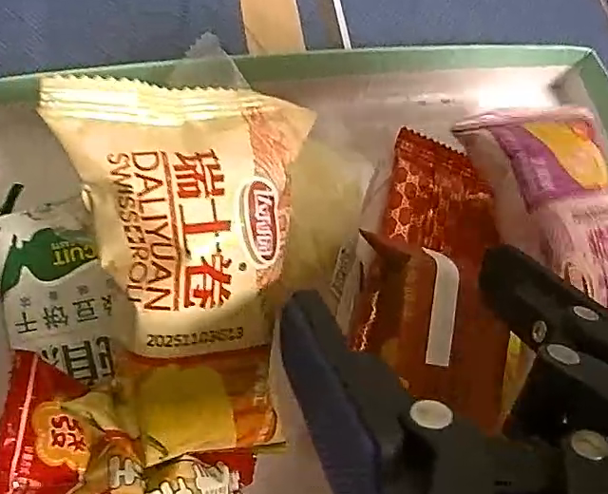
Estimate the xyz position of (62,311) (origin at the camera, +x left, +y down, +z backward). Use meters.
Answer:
(0.069, 0.020, -0.159)

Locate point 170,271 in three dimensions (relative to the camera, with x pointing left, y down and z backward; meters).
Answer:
(0.027, 0.005, -0.116)

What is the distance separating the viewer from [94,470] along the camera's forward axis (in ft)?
0.439

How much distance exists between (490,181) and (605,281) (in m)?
0.053

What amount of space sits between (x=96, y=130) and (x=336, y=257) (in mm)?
85

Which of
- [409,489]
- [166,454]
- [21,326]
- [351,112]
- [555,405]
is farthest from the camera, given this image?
[351,112]

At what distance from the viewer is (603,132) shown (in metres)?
0.255

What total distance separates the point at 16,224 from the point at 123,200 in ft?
0.226

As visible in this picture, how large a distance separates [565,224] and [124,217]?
0.452 feet

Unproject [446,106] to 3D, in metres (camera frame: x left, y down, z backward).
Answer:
(-0.065, -0.058, -0.249)

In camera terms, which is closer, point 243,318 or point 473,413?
point 243,318

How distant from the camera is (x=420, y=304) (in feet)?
0.575

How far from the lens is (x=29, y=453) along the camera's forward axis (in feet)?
0.427

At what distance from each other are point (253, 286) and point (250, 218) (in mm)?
15

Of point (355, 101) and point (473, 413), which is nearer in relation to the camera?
point (473, 413)

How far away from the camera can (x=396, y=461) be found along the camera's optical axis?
0.084 m

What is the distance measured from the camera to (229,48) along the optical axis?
0.231m

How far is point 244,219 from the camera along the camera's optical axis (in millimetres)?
120

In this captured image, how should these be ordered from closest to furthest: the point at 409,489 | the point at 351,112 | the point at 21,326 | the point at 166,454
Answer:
the point at 409,489
the point at 166,454
the point at 21,326
the point at 351,112

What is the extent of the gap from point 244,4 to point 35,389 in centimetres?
18.3

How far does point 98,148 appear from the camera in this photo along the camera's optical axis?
0.368 ft

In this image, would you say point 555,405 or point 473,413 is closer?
point 555,405

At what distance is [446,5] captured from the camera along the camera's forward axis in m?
0.270
